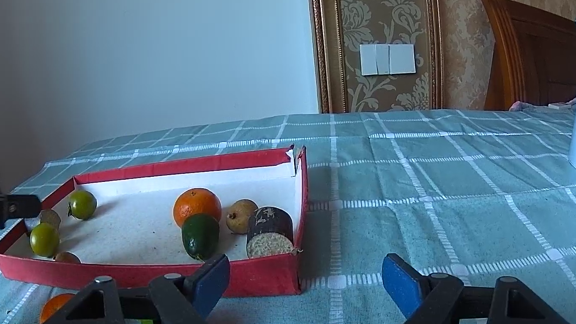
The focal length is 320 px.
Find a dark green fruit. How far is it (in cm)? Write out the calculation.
Position in the image: (200, 235)
Edges: (181, 237), (219, 237)
Apparent size = 219 - 181 = 38 px
True size: about 3.0 cm
Depth = focal length * true size / apparent size = 320 * 3.0 / 38 = 25.3 cm
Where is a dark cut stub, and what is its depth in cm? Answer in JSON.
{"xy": [270, 232], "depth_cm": 21.3}
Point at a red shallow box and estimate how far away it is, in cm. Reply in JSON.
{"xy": [174, 165], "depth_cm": 35.9}
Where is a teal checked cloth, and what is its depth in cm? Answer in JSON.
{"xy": [457, 197], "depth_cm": 29.4}
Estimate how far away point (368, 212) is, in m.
0.285
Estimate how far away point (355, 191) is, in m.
0.326
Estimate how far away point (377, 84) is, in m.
0.869
